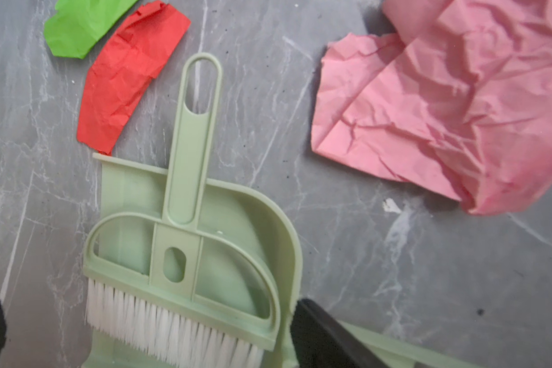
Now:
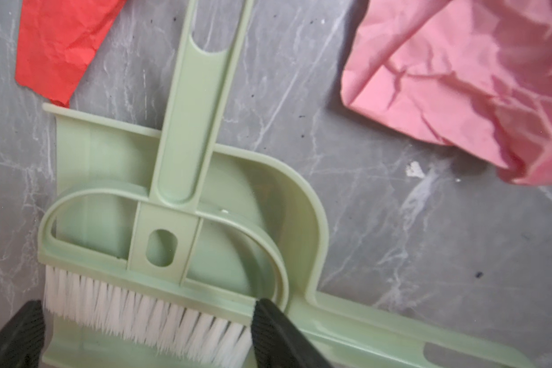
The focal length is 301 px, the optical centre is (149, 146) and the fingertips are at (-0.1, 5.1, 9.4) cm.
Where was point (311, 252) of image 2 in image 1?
[291, 273]
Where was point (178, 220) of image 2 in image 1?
[185, 239]
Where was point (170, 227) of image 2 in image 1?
[180, 245]
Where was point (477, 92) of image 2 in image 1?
[417, 138]
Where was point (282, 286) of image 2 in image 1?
[275, 306]
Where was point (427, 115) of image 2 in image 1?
[383, 157]
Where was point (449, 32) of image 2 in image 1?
[385, 94]
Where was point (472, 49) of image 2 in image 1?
[406, 105]
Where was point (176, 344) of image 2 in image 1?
[193, 360]
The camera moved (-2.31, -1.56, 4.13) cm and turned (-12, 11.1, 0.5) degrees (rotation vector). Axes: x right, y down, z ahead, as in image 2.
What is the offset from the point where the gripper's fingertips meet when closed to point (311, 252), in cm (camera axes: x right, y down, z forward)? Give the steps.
Same point in image 1: (291, 273)
Lens distortion: small
Without the rotation = (291, 273) rotated by (12, -11.1, -0.5) degrees = (219, 197)
Disparity in x = 219 - 311 = -92 px
Pixels from centre = 219 - 149 = 70 px
Depth = (focal length * move right - pixels from centre * move ahead) / disparity = (301 * (-2.31) - 70 * 4.13) / (-92) = (-695.31 - 289.1) / (-92) = -984.41 / (-92) = 10.7 cm
Right of the camera ~ 5.8 cm
Down from the camera ~ 3.5 cm
Offset = (right, down, depth) - fingertips = (5.8, 3.5, 10.7) - (-0.1, 5.1, 9.4) = (5.9, -1.6, 1.3) cm
Would closing now pinch that exact spot? no
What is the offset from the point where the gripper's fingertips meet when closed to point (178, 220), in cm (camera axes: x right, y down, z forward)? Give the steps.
Same point in image 1: (185, 239)
Lens distortion: small
Without the rotation = (185, 239) rotated by (12, -11.1, -0.5) degrees = (127, 173)
Disparity in x = 127 - 178 = -51 px
Pixels from centre = 127 - 149 = -22 px
Depth = (focal length * move right - pixels from centre * move ahead) / disparity = (301 * (-2.31) - (-22) * 4.13) / (-51) = (-695.31 - (-90.86)) / (-51) = -604.45 / (-51) = 11.9 cm
Right of the camera ~ 1.1 cm
Down from the camera ~ 2.7 cm
Offset = (right, down, depth) - fingertips = (1.1, 2.7, 11.9) - (-0.1, 5.1, 9.4) = (1.2, -2.4, 2.5) cm
Would closing now pinch that exact spot? no
